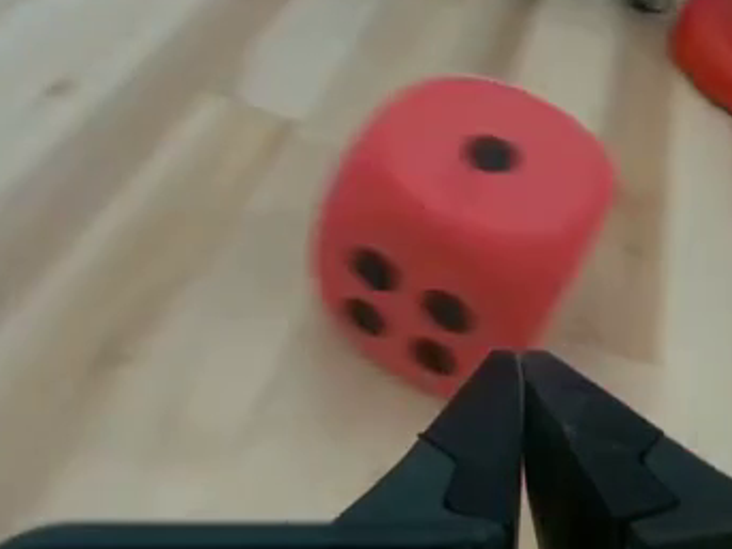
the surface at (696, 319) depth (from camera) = 27.4 centimeters
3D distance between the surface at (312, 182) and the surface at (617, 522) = 25.5 centimeters
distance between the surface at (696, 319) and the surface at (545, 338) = 7.0 centimeters
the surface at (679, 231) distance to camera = 30.5 centimeters
